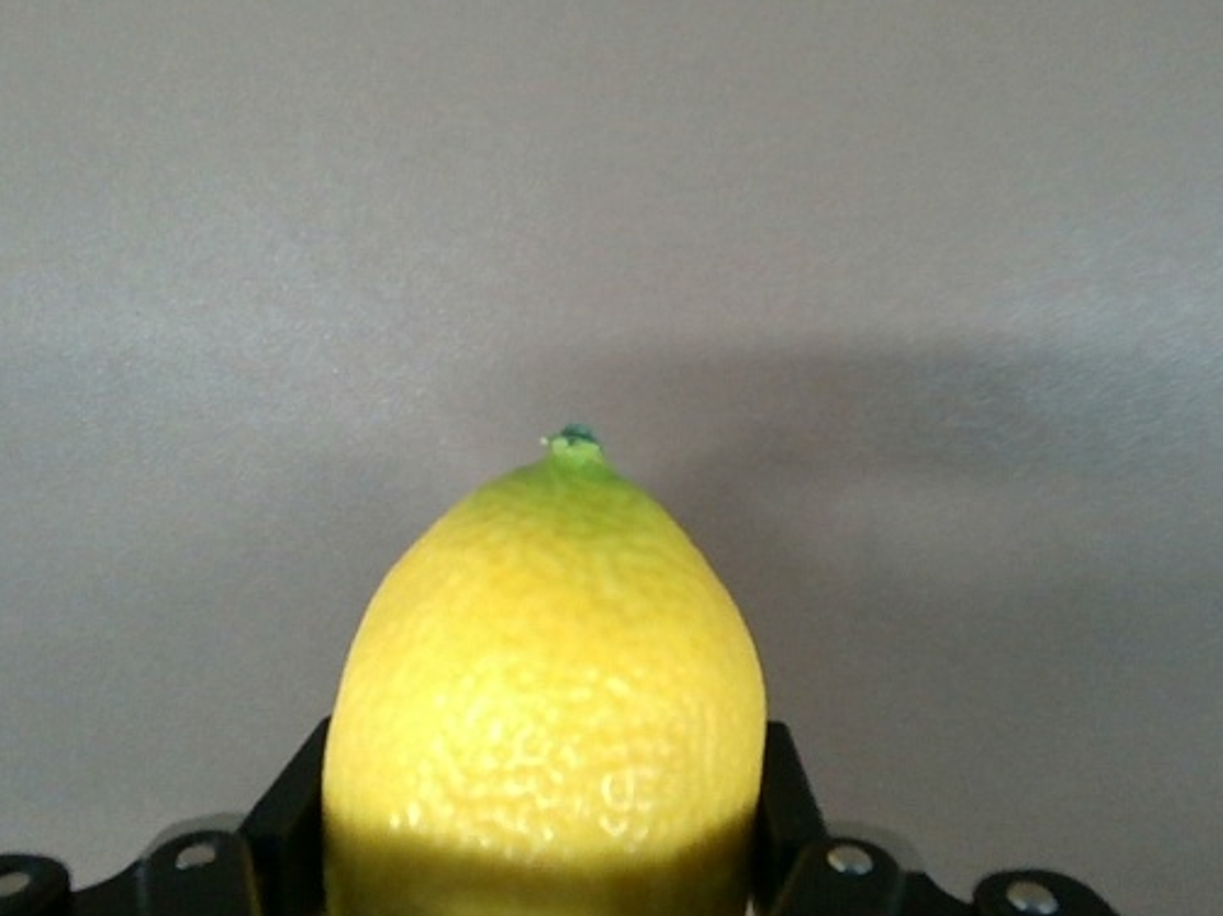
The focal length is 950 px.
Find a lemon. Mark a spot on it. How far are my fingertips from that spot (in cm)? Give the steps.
Where the fingertips would meet: at (552, 791), depth ≈ 16.4 cm
Lemon: at (542, 766), depth ≈ 10.7 cm
Forward = object depth − fingertip depth = 10.7 − 16.4 = -5.7 cm
Right of the fingertips ≈ 0.2 cm
Down from the fingertips ≈ -2.4 cm
Straight-line distance = √(forward² + right² + down²) = √((-5.7)² + 0.2² + (-2.4)²) = 6.2 cm
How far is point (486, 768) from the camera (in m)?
0.108
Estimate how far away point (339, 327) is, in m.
0.215
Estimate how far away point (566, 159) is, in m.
0.213
